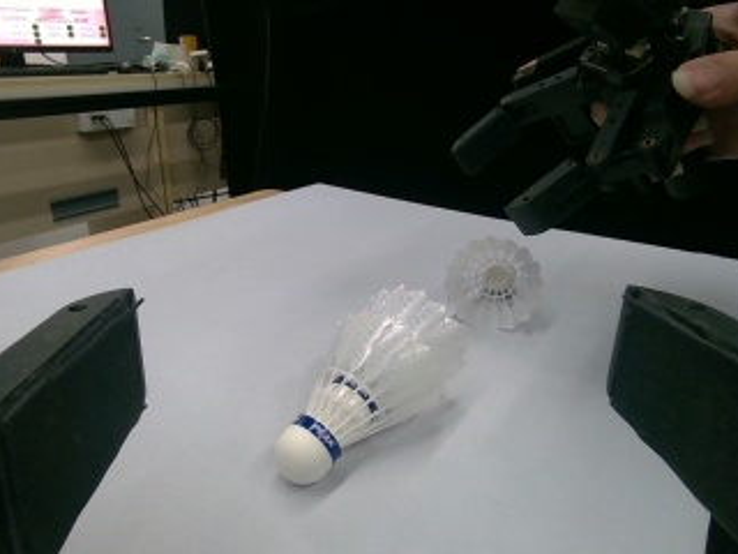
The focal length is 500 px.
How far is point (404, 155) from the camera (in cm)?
141.5
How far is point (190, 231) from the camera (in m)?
0.54
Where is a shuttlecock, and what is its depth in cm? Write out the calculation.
Position in the image: (400, 340)
Opposite edges: (280, 472), (443, 309)
Span in pixels = sqrt((443 - 280)^2 + (472 - 309)^2) = 231 px
True span ≈ 11.5 cm
Distance = focal length * true span / span in pixels = 500 * 11.5 / 231 = 24.9 cm
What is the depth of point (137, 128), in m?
1.58
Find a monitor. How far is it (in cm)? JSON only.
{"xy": [5, 28], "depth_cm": 151.4}
